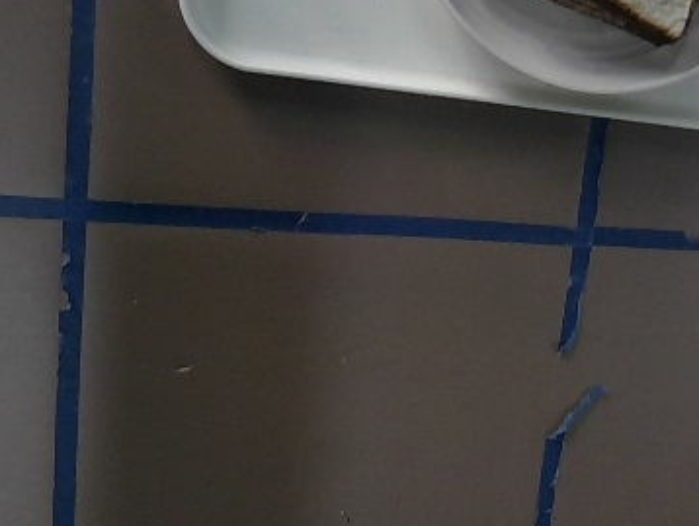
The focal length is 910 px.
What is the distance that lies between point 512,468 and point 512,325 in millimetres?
75

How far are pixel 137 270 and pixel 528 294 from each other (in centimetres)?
18.6

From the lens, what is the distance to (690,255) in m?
0.46

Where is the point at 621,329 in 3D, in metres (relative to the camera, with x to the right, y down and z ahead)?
(0.136, 0.033, 0.455)

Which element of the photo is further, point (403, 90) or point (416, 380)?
point (416, 380)

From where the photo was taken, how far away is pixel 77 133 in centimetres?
38.7

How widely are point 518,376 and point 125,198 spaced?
0.679 feet

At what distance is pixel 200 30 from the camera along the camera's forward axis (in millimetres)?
379

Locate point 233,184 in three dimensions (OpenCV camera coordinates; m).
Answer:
(-0.052, -0.035, 0.405)

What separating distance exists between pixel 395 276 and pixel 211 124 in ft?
0.36

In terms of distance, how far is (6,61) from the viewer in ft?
1.23

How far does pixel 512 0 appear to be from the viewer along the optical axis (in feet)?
1.33

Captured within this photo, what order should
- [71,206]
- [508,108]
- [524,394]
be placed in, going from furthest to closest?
1. [524,394]
2. [508,108]
3. [71,206]

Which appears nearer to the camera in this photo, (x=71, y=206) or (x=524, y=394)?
(x=71, y=206)

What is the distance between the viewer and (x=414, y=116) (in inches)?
16.32

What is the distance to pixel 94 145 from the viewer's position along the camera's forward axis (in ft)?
1.28

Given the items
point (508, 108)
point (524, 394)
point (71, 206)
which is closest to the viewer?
point (71, 206)

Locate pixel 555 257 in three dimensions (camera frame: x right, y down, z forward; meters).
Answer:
(0.100, -0.003, 0.440)

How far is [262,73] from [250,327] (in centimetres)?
11.6

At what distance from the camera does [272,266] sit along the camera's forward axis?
1.367 feet

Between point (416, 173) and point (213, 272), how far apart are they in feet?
0.34

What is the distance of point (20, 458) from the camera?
0.41 metres
